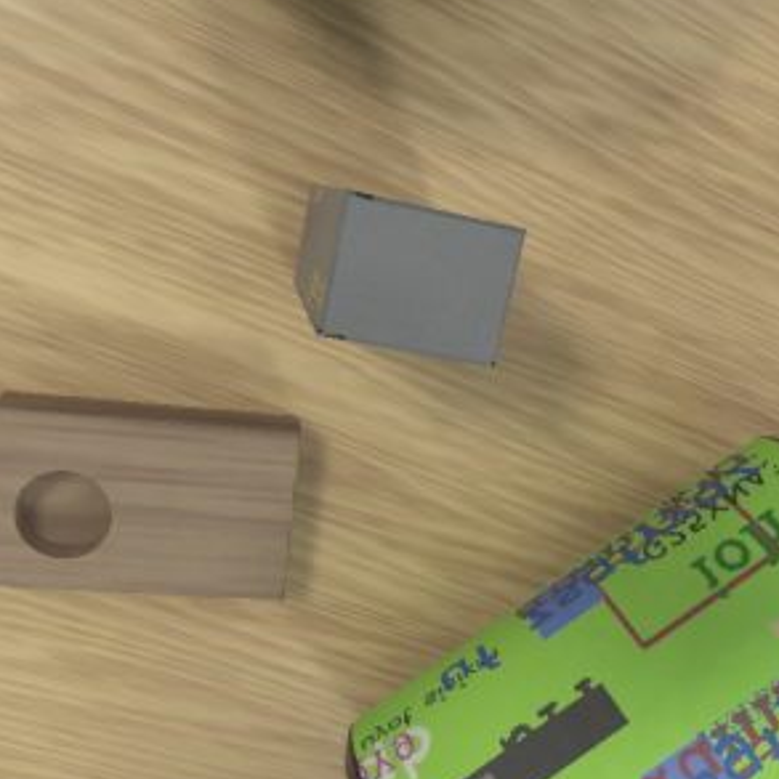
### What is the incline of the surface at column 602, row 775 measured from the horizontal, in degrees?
27 degrees

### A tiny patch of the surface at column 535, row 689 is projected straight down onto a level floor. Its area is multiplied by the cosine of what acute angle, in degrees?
62 degrees

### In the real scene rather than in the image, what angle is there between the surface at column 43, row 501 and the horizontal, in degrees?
0 degrees

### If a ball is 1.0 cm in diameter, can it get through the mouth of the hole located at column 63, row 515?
Yes

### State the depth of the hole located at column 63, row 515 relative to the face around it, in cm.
0.8 cm

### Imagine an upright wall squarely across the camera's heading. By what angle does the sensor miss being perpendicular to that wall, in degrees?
15 degrees

